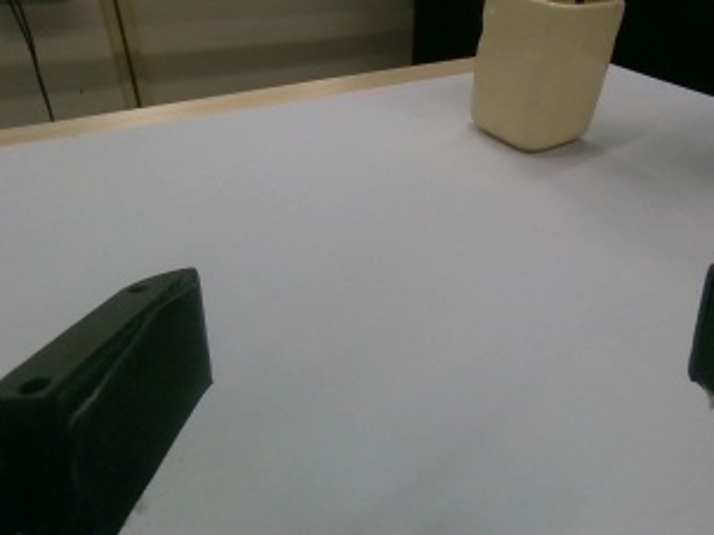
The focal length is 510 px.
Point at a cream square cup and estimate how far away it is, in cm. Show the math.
Position in the image: (545, 45)
Edge pixels: (478, 56), (601, 78)
Apparent size = √((601 - 478)² + (78 - 56)²) = 125 px
True size ≈ 9.5 cm
Depth = focal length × true size / apparent size = 510 × 9.5 / 125 = 38.8 cm
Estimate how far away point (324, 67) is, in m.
1.758
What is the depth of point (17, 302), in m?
0.235
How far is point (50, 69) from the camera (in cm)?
124.4
